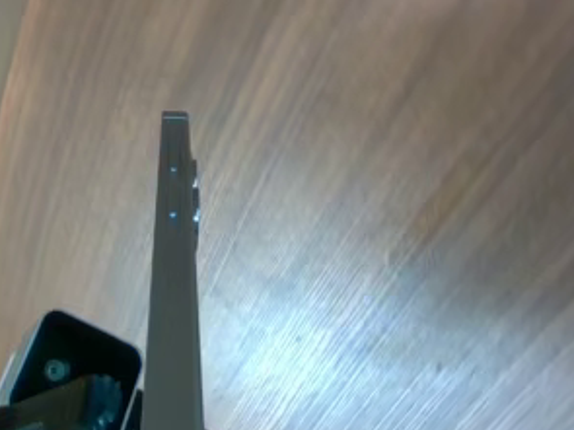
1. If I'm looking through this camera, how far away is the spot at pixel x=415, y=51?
The camera sees the spot at pixel x=415, y=51 at a depth of 14.8 in.
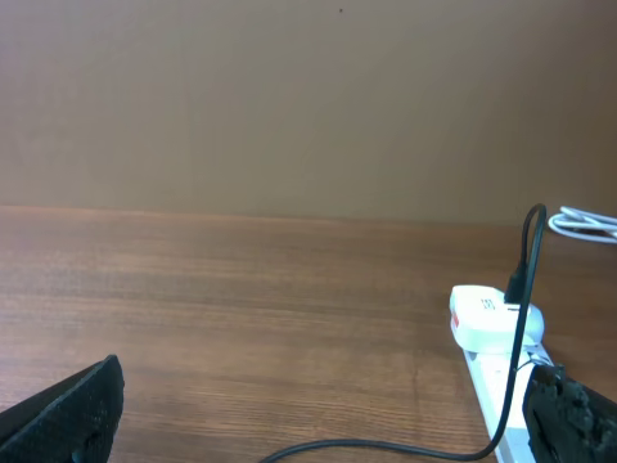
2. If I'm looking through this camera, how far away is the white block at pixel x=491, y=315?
The camera sees the white block at pixel x=491, y=315 at a depth of 13.0 in.
